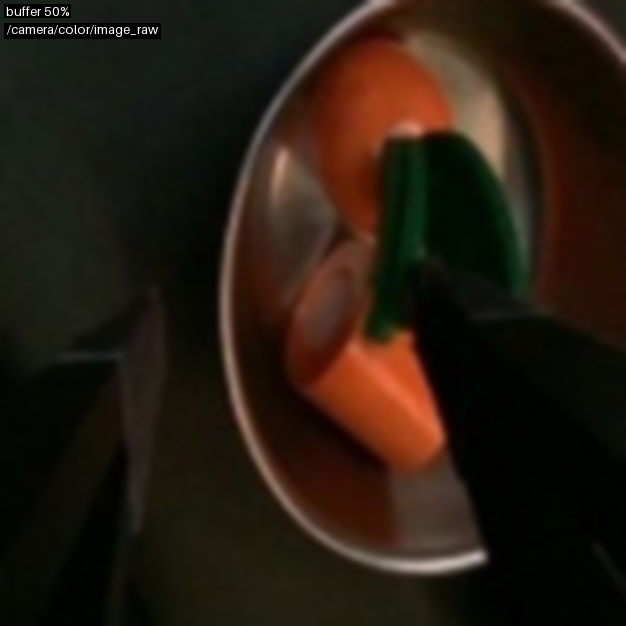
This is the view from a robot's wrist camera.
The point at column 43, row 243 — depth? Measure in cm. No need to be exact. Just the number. 23
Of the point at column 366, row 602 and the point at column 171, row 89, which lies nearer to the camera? point at column 171, row 89
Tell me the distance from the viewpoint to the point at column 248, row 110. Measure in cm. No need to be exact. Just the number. 23
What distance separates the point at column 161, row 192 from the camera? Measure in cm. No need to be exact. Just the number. 23
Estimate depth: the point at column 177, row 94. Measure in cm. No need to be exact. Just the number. 23
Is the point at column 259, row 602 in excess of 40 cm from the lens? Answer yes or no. No.
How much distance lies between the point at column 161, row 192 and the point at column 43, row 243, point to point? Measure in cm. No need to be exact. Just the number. 4
